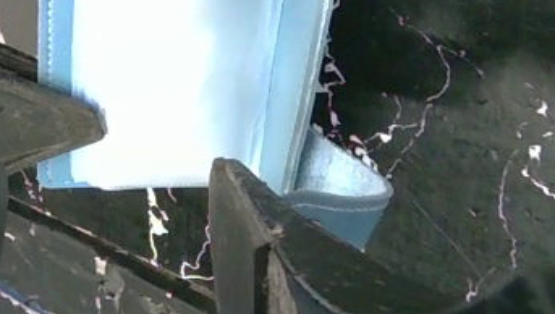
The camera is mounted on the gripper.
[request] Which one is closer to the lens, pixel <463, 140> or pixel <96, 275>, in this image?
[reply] pixel <463, 140>
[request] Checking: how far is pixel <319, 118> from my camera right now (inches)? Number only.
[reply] 9.9
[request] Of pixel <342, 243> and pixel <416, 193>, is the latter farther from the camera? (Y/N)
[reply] Y
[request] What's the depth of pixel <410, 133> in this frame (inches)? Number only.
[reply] 9.3
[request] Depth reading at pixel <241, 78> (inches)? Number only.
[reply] 9.1
